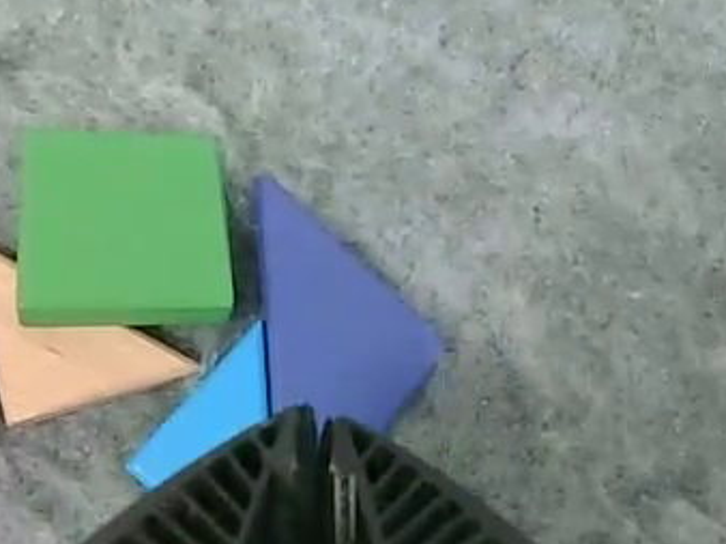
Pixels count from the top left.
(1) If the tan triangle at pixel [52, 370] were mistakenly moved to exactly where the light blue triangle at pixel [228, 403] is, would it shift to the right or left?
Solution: right
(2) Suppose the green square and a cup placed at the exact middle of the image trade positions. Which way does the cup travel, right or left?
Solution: left
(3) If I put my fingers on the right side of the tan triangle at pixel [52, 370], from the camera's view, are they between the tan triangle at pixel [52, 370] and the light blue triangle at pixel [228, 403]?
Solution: yes
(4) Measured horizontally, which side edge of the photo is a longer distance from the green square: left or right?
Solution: right
